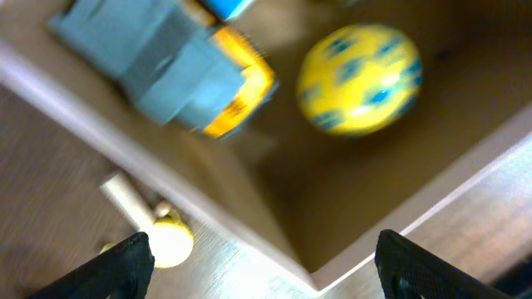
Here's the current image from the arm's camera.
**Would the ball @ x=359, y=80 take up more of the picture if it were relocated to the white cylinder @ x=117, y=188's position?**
no

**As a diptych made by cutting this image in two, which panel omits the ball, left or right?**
left

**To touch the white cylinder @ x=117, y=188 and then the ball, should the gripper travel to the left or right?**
right

